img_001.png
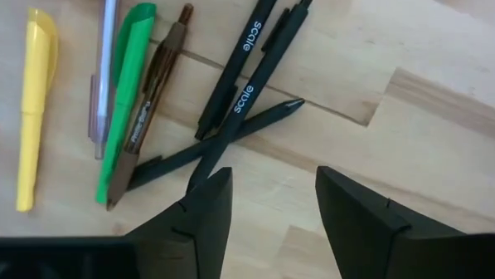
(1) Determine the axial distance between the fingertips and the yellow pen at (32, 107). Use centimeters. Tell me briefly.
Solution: Roughly 6.9 centimetres ahead of the tips.
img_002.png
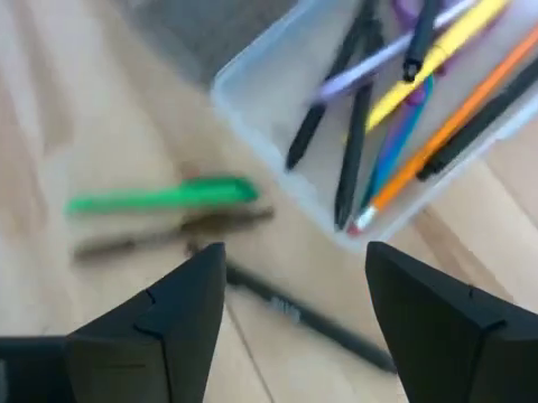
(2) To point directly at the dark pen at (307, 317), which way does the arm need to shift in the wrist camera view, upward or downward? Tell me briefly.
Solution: Head down to aim at the dark pen at (307, 317).
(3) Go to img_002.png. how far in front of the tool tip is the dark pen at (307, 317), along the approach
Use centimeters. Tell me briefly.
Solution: Estimated 7.4 centimetres.
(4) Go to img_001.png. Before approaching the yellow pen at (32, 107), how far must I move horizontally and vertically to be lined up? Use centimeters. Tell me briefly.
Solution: Adjust 15.1 centimetres to the left and 1.3 centimetres up.
